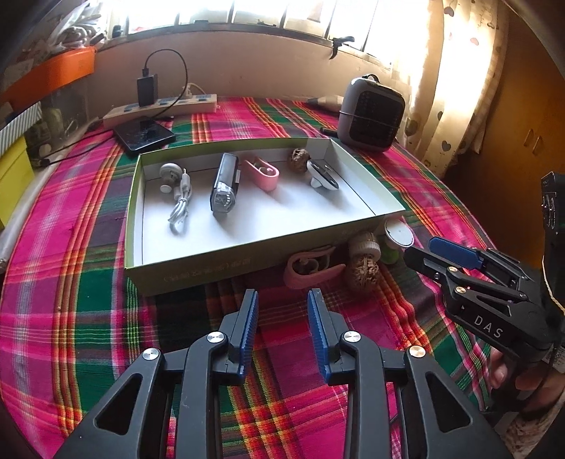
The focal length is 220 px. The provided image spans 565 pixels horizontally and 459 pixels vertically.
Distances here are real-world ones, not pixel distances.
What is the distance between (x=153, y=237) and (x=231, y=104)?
40.6 centimetres

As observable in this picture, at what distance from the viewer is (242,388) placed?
10.6cm

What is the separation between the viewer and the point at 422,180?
0.34m

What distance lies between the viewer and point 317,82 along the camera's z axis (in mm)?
522

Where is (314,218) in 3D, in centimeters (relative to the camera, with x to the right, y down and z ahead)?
(3.1, -2.2, 20.9)

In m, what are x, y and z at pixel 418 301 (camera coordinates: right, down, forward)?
(0.123, 0.055, 0.164)

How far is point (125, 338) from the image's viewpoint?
0.11 m

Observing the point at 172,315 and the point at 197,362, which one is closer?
the point at 197,362

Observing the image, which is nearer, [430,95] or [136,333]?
[136,333]

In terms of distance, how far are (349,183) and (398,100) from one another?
0.21 m

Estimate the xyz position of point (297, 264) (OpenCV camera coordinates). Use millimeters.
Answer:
(11, 18, 159)

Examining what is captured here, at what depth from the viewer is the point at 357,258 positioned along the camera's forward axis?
0.16m

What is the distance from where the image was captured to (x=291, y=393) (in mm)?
108

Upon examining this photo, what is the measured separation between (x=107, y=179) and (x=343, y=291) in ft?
0.94

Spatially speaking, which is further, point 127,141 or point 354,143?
point 354,143

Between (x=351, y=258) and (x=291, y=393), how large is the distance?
11.0 cm

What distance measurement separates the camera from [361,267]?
0.15m

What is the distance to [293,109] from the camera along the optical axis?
460 millimetres

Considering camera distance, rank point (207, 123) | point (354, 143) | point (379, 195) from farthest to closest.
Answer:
point (354, 143)
point (207, 123)
point (379, 195)

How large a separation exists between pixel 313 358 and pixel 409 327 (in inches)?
3.51

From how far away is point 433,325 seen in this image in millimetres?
152

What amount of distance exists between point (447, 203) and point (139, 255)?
45.4 cm

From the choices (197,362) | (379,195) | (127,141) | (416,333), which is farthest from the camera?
(127,141)
